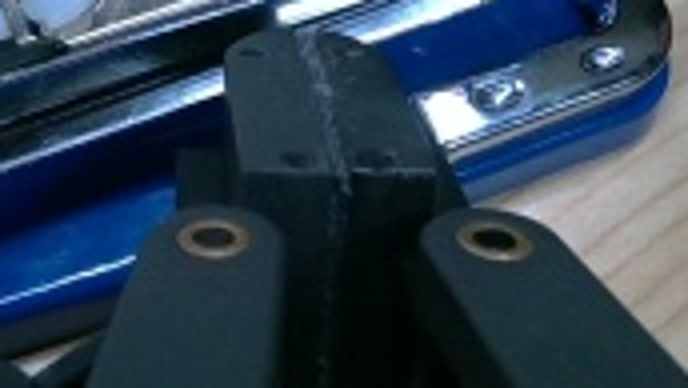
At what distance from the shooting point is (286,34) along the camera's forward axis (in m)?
0.095

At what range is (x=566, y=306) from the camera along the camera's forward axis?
0.219 ft

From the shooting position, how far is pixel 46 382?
2.44 inches

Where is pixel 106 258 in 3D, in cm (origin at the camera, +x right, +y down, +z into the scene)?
(-2.9, 0.8, 10.3)

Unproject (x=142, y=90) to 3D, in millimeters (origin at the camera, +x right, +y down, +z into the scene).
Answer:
(-24, -12, 102)

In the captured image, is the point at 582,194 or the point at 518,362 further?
the point at 582,194

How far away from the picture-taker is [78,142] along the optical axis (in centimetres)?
9.9

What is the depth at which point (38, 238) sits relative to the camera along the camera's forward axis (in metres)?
0.102

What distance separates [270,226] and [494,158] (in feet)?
0.183

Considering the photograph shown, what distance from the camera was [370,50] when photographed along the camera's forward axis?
9.1 cm

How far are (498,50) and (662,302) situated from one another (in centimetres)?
4.1

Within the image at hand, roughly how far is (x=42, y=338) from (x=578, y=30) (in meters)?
0.085

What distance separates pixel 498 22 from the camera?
0.397 ft

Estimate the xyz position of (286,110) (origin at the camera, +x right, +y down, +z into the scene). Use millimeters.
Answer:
(-6, -8, 82)

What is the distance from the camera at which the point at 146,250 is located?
2.70 inches

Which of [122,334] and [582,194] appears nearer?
[122,334]

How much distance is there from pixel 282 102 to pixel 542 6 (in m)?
0.057

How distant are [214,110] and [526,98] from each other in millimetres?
44

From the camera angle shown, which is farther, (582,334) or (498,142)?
(498,142)

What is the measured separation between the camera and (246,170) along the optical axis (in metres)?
0.075
